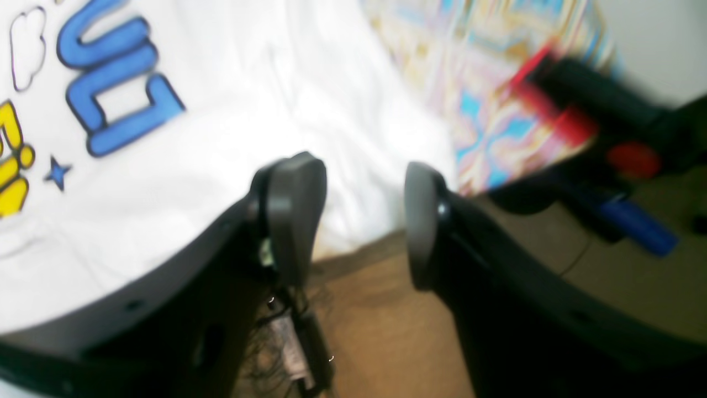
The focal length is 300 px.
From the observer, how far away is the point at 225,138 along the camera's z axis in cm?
19.9

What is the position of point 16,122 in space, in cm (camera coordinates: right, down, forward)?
(-24.0, -5.4, 21.1)

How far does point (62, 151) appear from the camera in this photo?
0.685 feet

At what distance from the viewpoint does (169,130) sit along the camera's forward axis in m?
0.202

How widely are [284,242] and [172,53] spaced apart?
18.6 cm

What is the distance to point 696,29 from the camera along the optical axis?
0.179 metres

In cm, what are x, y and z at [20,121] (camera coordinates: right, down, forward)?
(-23.6, -5.5, 21.0)

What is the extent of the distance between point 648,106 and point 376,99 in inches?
5.31

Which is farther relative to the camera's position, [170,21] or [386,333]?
[386,333]

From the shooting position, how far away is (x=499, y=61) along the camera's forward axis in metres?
0.180

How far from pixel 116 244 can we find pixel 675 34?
1.263 feet

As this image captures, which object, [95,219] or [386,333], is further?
[386,333]

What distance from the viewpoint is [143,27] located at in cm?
19.9

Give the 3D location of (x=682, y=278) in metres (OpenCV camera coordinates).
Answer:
(0.858, 0.207, 0.775)

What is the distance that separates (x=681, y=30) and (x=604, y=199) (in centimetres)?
11.1

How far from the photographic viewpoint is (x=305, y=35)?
190 mm

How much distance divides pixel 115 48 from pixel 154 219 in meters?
0.118

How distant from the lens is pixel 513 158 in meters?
0.182

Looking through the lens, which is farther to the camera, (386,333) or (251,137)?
(386,333)

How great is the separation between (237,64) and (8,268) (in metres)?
0.226

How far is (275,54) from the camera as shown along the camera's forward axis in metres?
0.192
